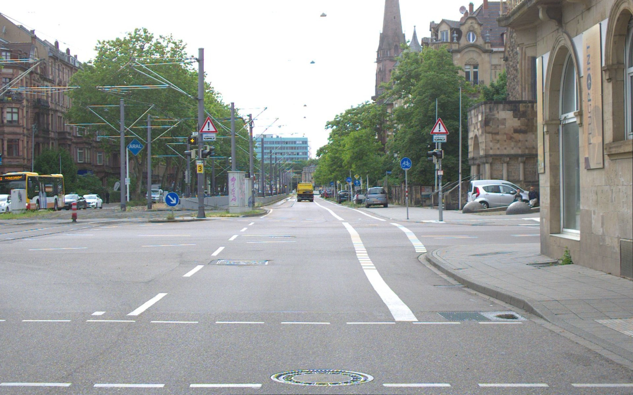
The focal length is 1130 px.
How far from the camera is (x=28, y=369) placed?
9.01 m

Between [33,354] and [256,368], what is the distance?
2.04 m

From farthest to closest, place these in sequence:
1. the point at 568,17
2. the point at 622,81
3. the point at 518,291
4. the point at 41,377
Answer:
the point at 568,17
the point at 622,81
the point at 518,291
the point at 41,377

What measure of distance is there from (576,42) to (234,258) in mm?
8337

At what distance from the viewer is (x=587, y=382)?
8571 millimetres

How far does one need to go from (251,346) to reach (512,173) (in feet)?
207

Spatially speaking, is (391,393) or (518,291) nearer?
(391,393)

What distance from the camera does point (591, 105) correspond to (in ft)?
60.5

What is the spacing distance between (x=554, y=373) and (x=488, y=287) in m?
8.01

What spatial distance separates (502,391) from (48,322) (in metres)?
5.75

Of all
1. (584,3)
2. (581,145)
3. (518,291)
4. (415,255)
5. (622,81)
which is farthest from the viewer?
(415,255)

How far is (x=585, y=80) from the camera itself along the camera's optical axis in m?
19.8

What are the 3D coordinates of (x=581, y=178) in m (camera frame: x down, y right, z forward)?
(-0.28, 4.96, 20.96)

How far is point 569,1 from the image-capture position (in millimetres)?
19485

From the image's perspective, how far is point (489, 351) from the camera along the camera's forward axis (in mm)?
10228

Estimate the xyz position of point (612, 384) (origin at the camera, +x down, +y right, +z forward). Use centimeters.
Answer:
(143, 225, 853)

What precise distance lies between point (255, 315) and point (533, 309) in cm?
338

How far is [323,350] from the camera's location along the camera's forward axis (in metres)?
10.2

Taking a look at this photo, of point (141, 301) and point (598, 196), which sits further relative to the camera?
point (598, 196)

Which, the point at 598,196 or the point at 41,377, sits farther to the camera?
the point at 598,196

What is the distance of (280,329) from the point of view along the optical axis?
11763mm

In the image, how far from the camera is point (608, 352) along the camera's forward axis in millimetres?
10212

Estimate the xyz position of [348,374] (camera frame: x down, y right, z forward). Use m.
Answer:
(1.43, 0.27, 8.98)
